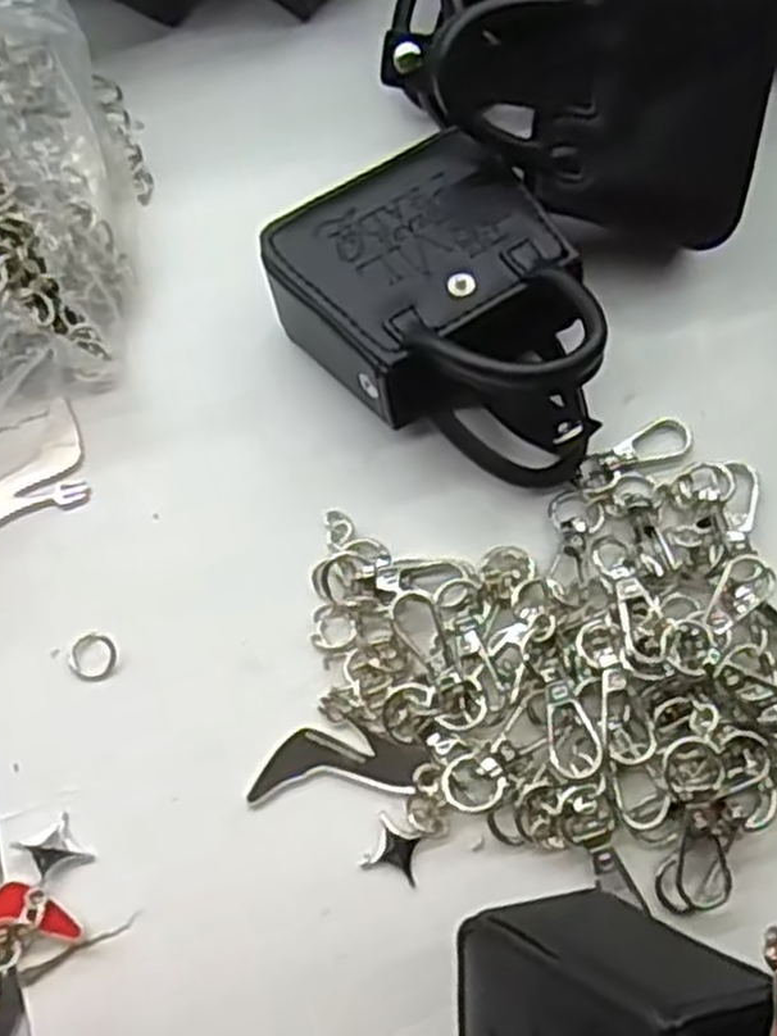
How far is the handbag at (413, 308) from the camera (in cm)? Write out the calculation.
Opposite edges: (345, 181), (574, 476)
True span ≈ 10.5 cm
Apparent span = √((574 - 345)² + (476 - 181)²) = 373 px
Focal length ≈ 1000 px
Depth = focal length · true span / apparent span = 1000 · 10.5 / 373 = 28.2 cm
